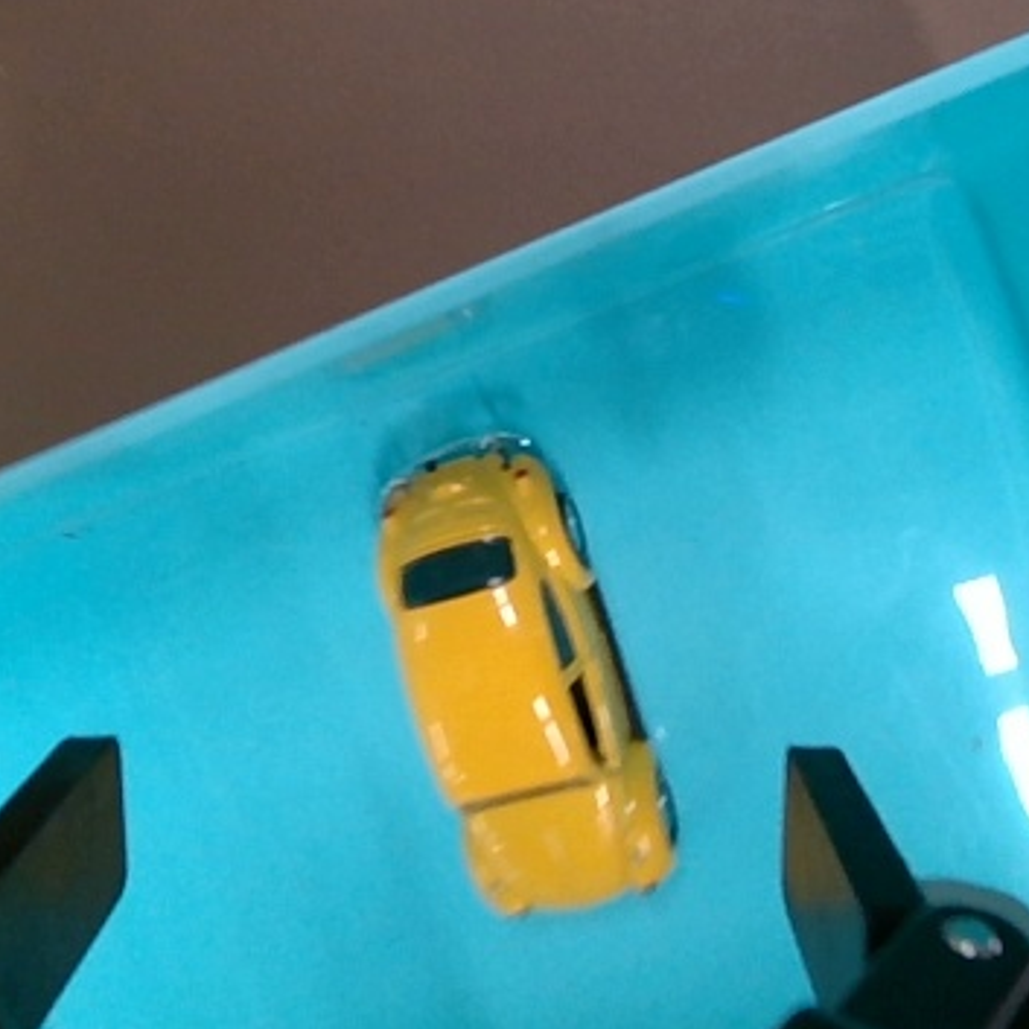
If the yellow beetle car were picked up and set down at the turquoise bin at pixel 928,406, which way would it have moved across the image: left or right?
right
Is the width of the yellow beetle car greater than 2 cm? (yes/no)
yes
Image-space vertical direction needed to move the yellow beetle car onto the turquoise bin at pixel 928,406: up or down?
up
